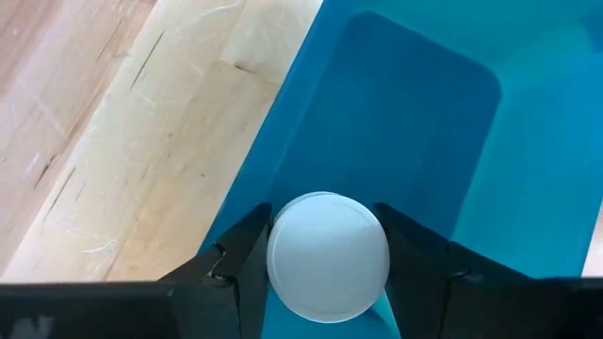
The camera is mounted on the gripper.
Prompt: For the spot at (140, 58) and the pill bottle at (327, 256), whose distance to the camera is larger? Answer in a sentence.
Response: Given the spot at (140, 58) and the pill bottle at (327, 256), the farther one from the lens is the spot at (140, 58).

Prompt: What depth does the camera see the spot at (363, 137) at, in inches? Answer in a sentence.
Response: The spot at (363, 137) is at a depth of 6.9 in.

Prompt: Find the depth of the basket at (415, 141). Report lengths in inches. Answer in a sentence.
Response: The photo places the basket at (415, 141) at a depth of 7.0 in.

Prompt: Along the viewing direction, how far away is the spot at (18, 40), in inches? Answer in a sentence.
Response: In camera coordinates, the spot at (18, 40) has a depth of 6.4 in.

